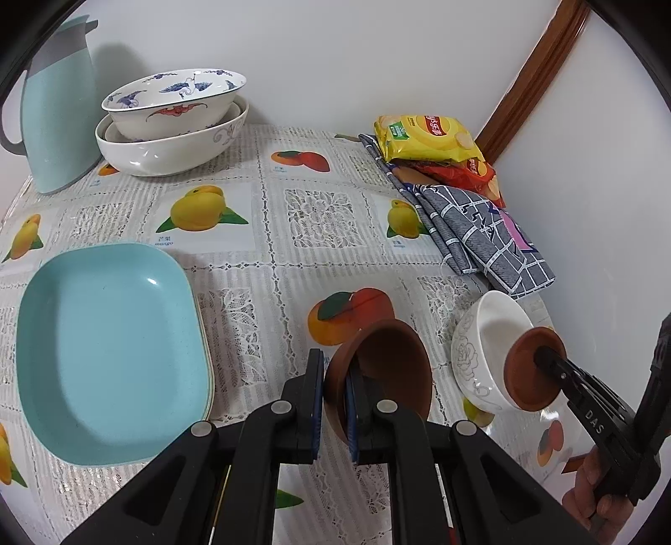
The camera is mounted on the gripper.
> Which sits closer to the camera, the white bowl near (478, 352) or the brown bowl near (390, 369), in this frame?
The brown bowl.
> Distance of pixel (290, 225) from camera < 10cm?
No.
> Seen from the camera, which is farther off, pixel (331, 354) or pixel (264, 158)?
Pixel (264, 158).
